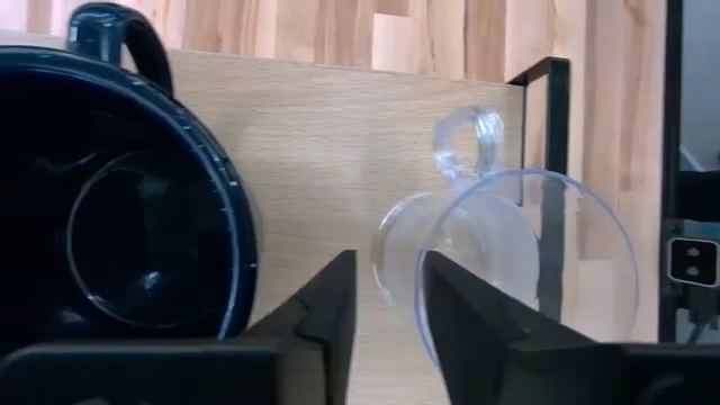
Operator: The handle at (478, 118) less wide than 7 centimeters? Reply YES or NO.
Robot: YES
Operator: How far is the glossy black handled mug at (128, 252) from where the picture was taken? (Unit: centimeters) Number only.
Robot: 16.8
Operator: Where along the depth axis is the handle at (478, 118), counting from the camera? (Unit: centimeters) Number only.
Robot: 19.2
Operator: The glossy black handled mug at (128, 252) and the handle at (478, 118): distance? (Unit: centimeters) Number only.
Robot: 18.5
